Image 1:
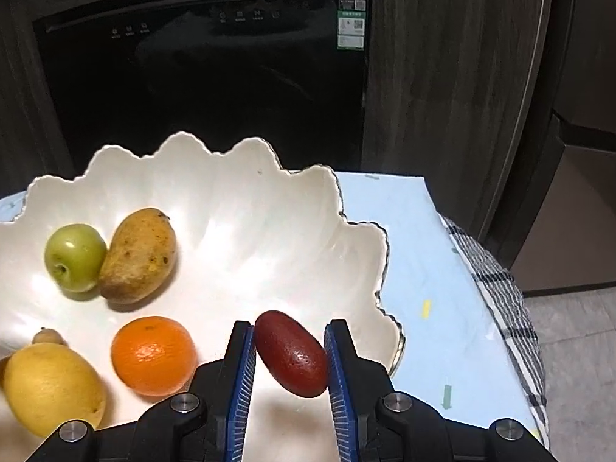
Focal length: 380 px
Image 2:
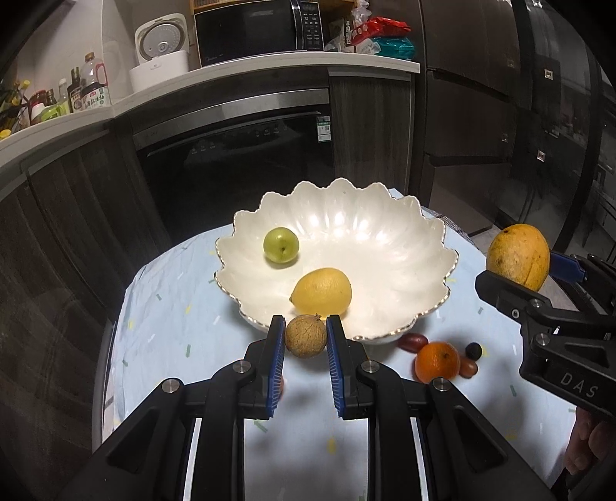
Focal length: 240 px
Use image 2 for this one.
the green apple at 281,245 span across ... 5 cm
